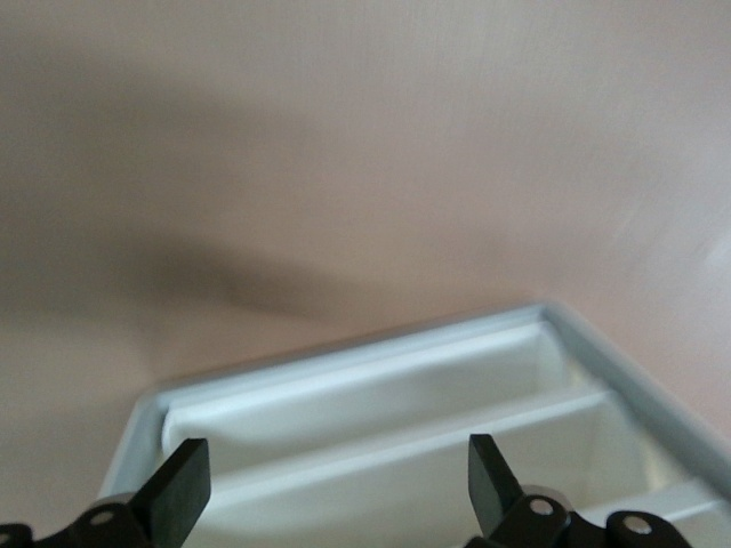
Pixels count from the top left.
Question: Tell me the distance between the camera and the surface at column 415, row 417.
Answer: 12.3in

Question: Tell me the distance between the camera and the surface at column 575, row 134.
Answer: 10.3in

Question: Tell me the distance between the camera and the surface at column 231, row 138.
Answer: 9.0in

